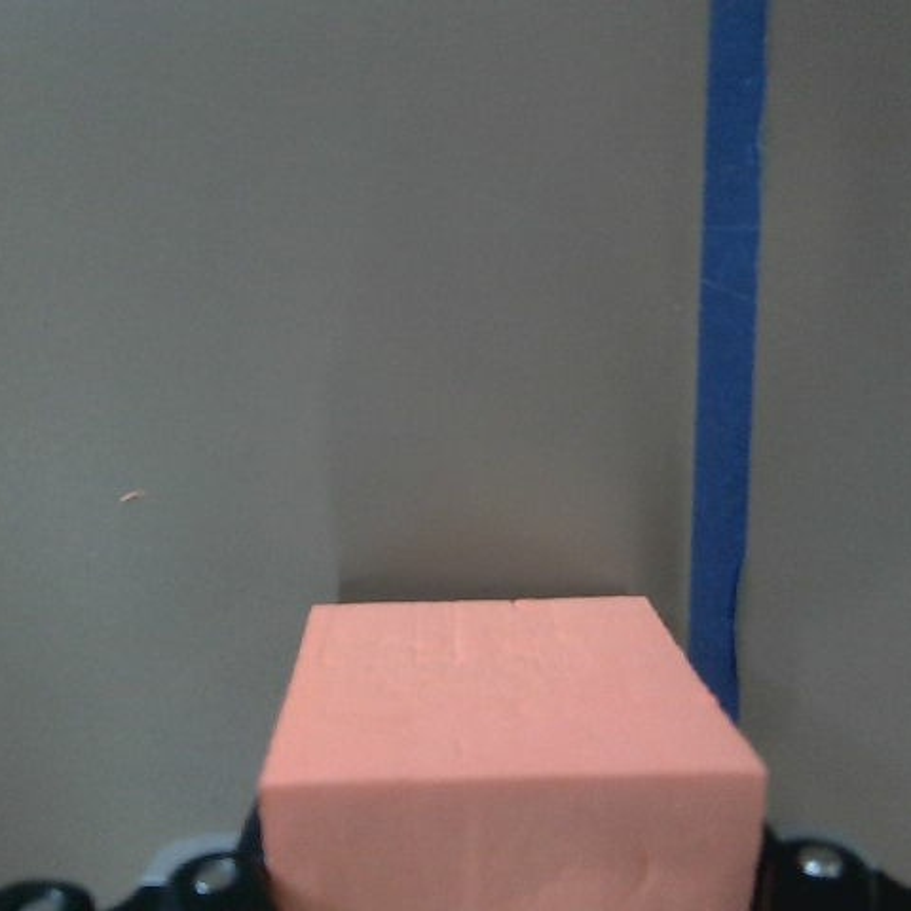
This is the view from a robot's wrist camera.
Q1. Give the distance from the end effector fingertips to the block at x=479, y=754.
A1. 2.2 in

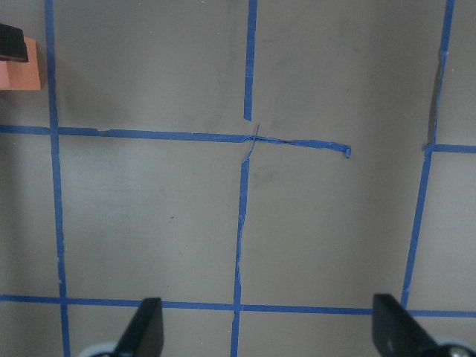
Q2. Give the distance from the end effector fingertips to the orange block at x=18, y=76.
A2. 15.1 in

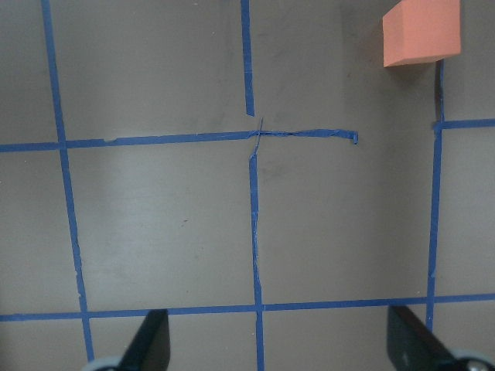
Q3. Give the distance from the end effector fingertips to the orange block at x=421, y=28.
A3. 14.1 in

